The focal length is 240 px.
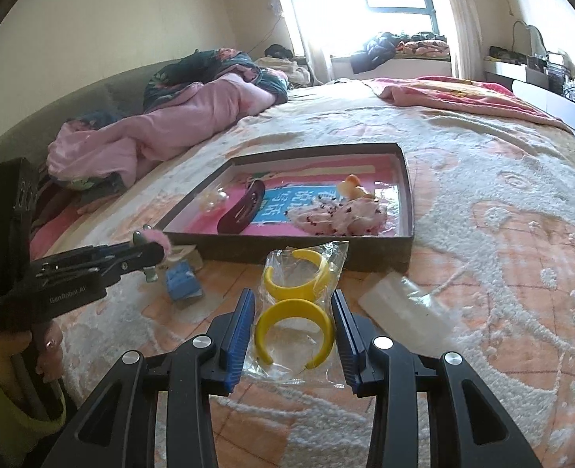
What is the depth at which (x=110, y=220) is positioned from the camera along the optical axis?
483 mm

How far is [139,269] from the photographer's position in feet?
0.53

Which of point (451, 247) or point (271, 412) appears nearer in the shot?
point (271, 412)

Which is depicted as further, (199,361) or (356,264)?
(356,264)

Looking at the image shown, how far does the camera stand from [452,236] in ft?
0.67

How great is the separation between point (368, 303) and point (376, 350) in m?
0.10

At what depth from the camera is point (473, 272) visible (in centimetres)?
16.3

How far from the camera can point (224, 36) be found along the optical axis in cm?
208.8

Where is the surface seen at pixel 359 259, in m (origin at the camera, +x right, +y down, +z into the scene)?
(0.060, 0.021, 0.193)

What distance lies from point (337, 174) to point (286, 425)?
13.05 inches

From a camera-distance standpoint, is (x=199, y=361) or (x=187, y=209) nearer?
(x=199, y=361)

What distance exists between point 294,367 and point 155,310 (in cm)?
18.5

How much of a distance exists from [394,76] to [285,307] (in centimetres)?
287.2

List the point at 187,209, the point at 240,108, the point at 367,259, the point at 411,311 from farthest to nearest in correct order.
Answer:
the point at 240,108 > the point at 187,209 > the point at 367,259 > the point at 411,311

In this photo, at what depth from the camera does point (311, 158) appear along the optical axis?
391 millimetres

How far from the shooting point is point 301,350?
10.1 cm

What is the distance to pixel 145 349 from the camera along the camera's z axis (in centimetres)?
17.9

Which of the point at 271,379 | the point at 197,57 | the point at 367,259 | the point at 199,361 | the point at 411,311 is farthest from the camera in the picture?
the point at 197,57

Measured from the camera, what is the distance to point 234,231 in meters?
0.29

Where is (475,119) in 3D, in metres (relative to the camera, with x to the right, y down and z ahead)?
(0.480, -0.295, 0.426)

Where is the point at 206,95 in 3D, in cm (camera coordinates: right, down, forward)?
(-31.5, -53.3, 78.9)

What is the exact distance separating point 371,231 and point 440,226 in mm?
91

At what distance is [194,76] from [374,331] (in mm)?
1471
